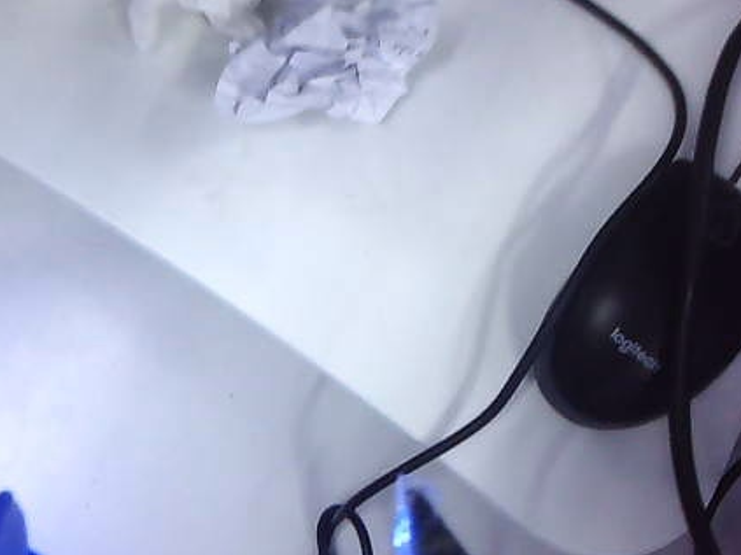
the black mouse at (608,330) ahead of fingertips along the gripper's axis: 15.7 centimetres.
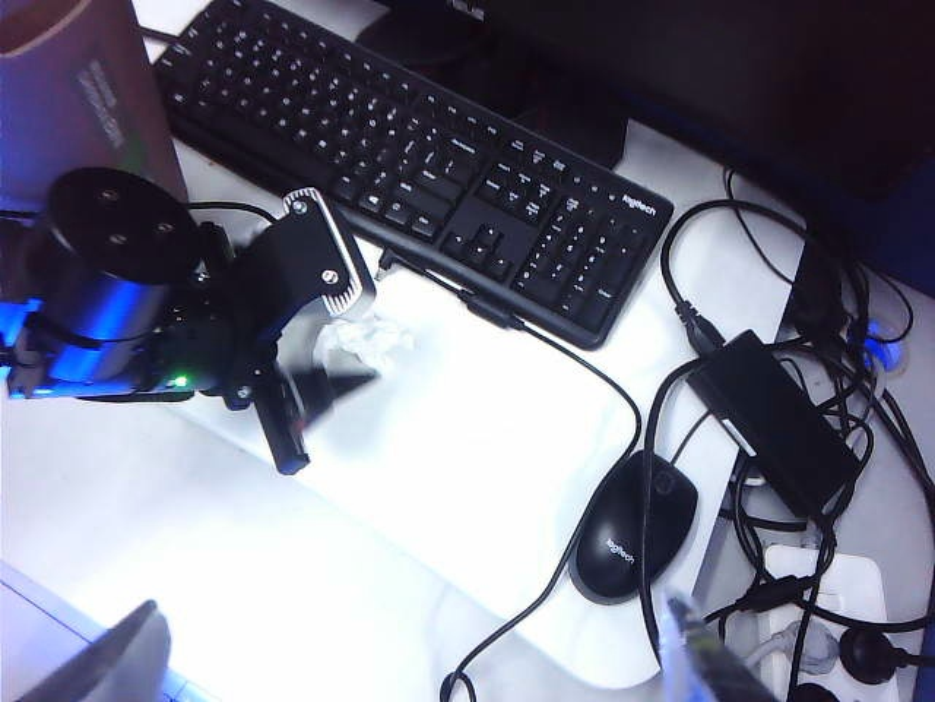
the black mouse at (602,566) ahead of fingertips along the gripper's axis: 22.6 centimetres.
